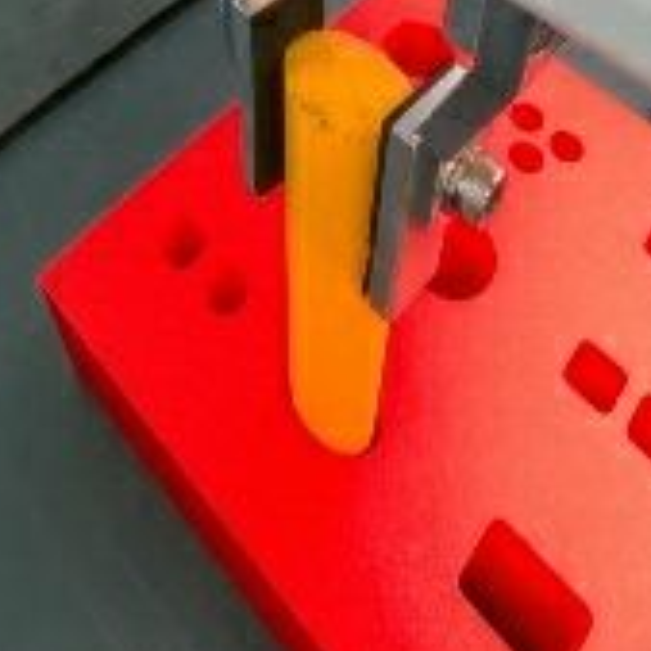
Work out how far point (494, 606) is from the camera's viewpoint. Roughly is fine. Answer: 22 cm
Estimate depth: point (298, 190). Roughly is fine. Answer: 14 cm
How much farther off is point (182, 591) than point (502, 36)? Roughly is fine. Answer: 12 cm
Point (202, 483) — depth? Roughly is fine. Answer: 19 cm
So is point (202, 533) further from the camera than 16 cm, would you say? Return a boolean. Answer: True
